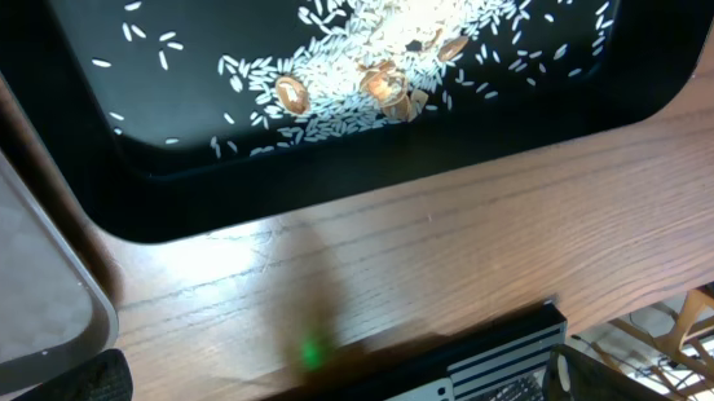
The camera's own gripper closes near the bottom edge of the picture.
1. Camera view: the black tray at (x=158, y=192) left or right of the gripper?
Left
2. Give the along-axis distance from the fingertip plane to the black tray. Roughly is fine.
12 cm
